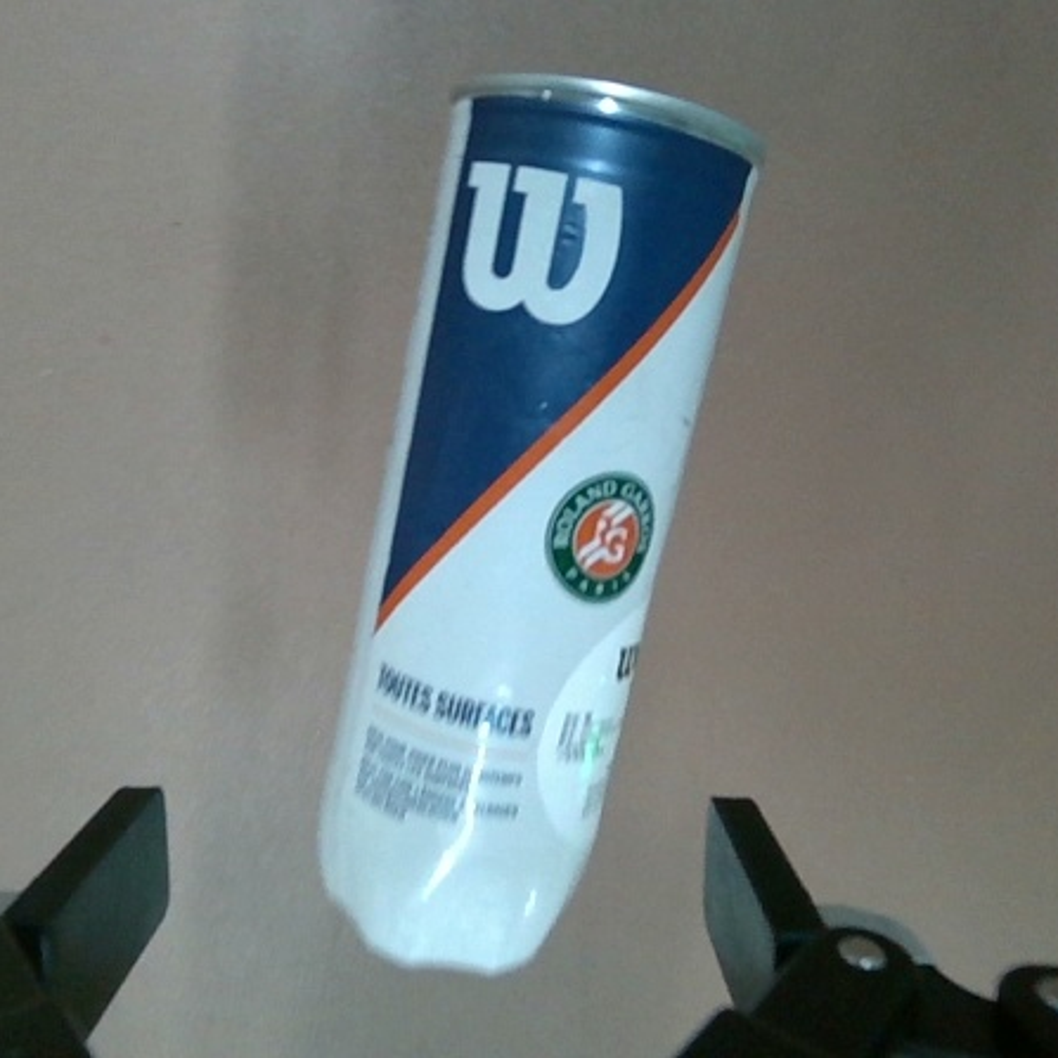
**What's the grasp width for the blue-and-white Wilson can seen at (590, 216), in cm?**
6.7cm

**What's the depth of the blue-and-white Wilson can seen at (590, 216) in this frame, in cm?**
18.8cm

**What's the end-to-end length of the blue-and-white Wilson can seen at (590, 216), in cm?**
20.7cm

